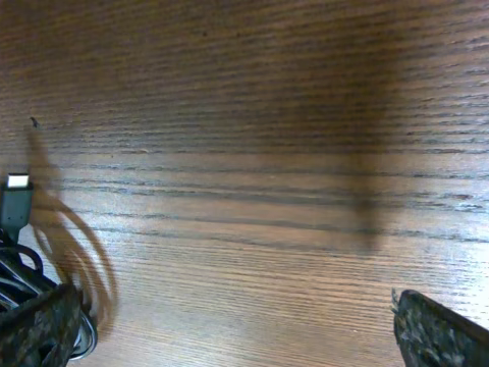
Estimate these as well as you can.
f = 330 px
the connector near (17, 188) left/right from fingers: 101 mm left
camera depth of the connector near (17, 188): 148 mm
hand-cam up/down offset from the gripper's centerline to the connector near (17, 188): 7 mm up
